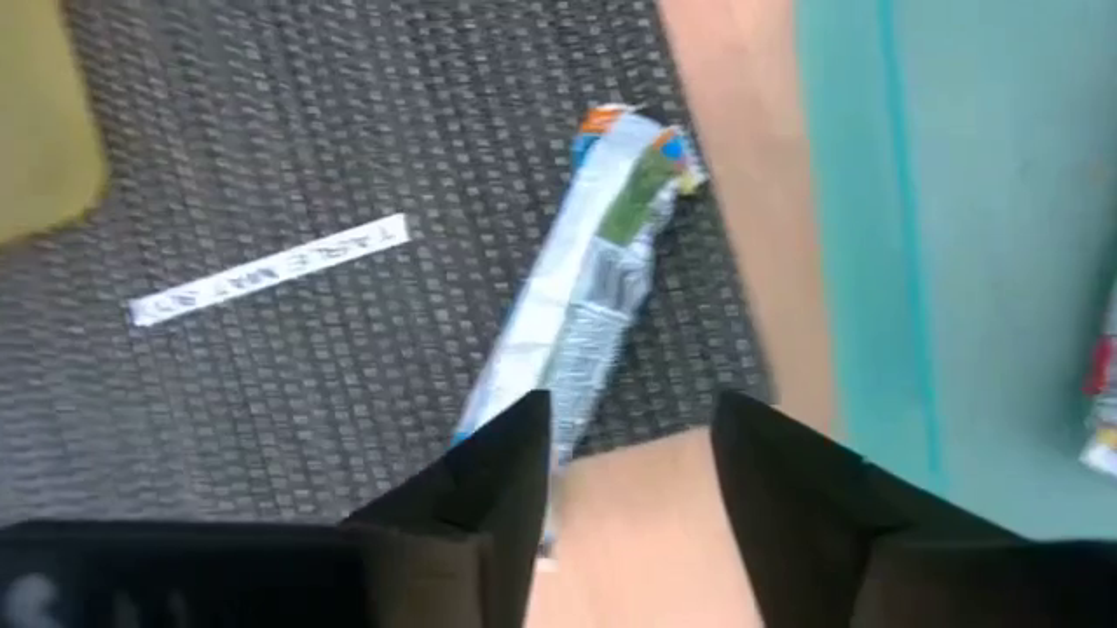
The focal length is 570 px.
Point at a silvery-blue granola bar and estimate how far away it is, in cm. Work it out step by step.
Position in the image: (585, 299)
Opposite edges: (531, 271), (636, 315)
Span in the image = sqrt((636 - 531)^2 + (315 - 271)^2) = 114 px
Actual span: about 3.3 cm
Distance from the camera = focal length * actual span / span in the image = 570 * 3.3 / 114 = 16.5 cm
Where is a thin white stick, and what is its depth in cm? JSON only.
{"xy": [271, 271], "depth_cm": 18.4}
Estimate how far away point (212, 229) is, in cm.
18.6
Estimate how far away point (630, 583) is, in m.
0.172
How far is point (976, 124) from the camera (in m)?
0.159
